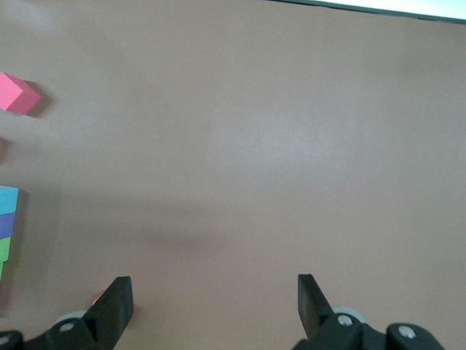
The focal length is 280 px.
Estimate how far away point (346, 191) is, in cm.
67.3
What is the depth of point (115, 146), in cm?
67.1
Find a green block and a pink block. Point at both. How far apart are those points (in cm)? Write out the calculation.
Green block: pixel (4, 242), depth ≈ 66.3 cm
Pink block: pixel (18, 98), depth ≈ 60.0 cm
Offset across the image ≈ 33.5 cm
Depth offset = 66.3 - 60.0 = 6.3 cm
Total distance = sqrt(offset across the image^2 + depth offset^2) = sqrt(33.5^2 + 6.3^2) = 34.1 cm
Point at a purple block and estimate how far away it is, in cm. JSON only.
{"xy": [7, 220], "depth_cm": 65.5}
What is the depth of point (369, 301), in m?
0.686
